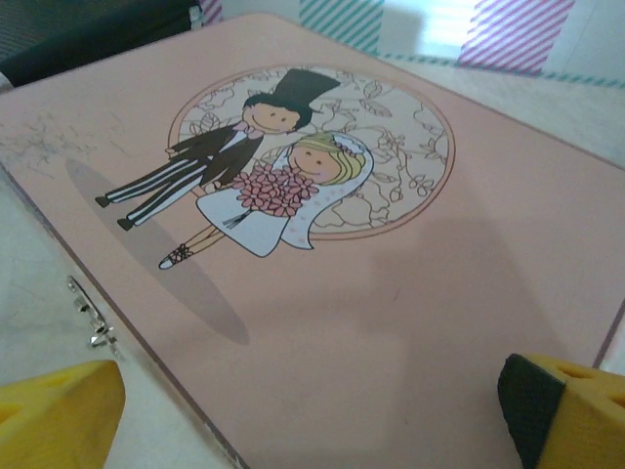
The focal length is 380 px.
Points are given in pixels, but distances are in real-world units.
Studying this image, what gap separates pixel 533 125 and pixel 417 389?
306 millimetres

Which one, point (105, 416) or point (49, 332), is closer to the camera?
point (105, 416)

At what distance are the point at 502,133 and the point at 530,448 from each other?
0.133 meters

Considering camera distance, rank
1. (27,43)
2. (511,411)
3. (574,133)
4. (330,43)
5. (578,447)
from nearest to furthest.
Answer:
(578,447) < (511,411) < (330,43) < (27,43) < (574,133)

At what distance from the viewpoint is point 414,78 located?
0.197 meters

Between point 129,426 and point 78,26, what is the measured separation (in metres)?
0.268

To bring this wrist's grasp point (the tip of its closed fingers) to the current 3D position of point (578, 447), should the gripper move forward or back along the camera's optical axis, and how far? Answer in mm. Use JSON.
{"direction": "back", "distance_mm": 24}

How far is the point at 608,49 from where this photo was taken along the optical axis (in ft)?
1.242

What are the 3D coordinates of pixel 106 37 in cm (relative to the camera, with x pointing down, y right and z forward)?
(-14.6, -14.8, 27.9)

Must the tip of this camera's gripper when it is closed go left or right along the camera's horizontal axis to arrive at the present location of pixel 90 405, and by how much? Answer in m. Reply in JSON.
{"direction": "left", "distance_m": 0.048}

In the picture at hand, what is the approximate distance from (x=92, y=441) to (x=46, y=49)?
27.1cm

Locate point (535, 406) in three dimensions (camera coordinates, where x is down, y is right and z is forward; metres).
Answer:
(0.036, 0.048, 0.081)

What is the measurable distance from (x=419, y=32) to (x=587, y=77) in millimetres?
183

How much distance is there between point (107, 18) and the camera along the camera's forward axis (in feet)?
0.928

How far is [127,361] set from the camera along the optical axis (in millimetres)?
183

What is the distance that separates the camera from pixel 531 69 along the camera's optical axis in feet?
1.323

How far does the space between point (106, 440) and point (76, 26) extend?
29.3cm

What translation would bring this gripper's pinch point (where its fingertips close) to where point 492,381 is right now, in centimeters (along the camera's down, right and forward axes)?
(0.5, 4.9, 1.1)

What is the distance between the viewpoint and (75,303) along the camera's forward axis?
20.1 cm

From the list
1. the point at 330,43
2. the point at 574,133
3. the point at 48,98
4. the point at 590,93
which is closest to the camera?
the point at 48,98

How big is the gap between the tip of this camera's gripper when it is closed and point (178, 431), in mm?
104

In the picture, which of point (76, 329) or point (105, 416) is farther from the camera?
point (76, 329)

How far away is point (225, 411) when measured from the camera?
96 mm

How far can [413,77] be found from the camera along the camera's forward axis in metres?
0.198

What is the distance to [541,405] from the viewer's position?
79 mm

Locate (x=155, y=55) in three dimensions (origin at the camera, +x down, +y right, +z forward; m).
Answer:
(-0.094, -0.079, 0.199)

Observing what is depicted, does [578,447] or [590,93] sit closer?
[578,447]
